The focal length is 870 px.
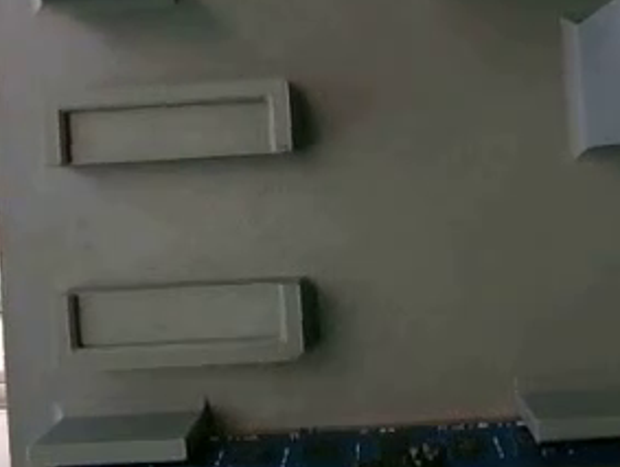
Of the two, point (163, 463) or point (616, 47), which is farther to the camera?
point (163, 463)

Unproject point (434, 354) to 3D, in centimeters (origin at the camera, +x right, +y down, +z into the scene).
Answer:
(3.0, 2.9, 21.1)

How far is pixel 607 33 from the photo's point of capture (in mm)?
176

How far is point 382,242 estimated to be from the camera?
21.0cm

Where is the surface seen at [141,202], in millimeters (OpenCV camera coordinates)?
(-41, -8, 213)

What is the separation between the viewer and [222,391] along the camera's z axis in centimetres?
21.5

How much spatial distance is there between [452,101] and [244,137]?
0.166 ft

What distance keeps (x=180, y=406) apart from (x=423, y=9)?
0.368 feet

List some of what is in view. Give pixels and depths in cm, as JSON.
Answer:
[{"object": "grey holder tray", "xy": [408, 213], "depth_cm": 20.9}]

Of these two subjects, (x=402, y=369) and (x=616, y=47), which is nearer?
(x=616, y=47)

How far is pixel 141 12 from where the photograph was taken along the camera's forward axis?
0.210 meters

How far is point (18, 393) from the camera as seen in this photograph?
21.8 centimetres

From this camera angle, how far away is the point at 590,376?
0.209 metres

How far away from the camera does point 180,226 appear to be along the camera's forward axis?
0.213 metres

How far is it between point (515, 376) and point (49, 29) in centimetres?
14.1

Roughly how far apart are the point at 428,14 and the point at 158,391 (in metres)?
0.112

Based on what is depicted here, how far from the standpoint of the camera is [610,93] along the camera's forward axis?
0.588 feet
